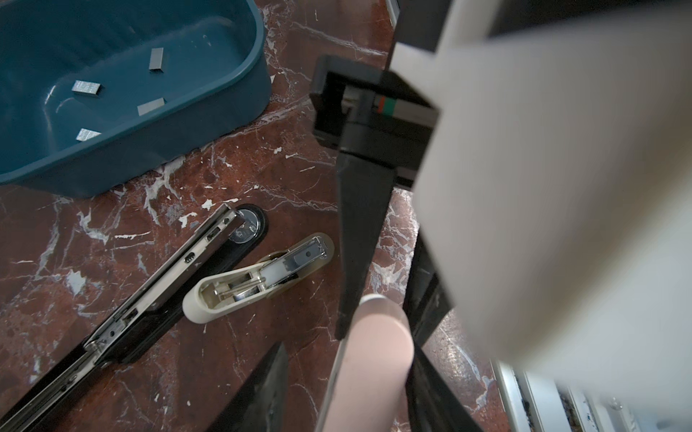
<question>Held up as a printed transparency and seen from its reverse side, which side of the long black stapler at (x=150, y=299) would the pink stapler at (x=374, y=355) be on, left or right?</question>
<answer>left</answer>
<question>Pulled directly away from the camera, would the pink stapler at (x=374, y=355) lead the way ahead of the cream stapler at (x=258, y=276)?</question>
<answer>no</answer>
<question>Scanning sideways across the image, starting from which edge, left or right, would the long black stapler at (x=150, y=299) turn up sooner?</question>
<answer>left</answer>
<question>If the cream stapler at (x=258, y=276) and the pink stapler at (x=374, y=355) swapped places, would the cream stapler at (x=258, y=276) look smaller to the camera afterward?</question>
<answer>no</answer>
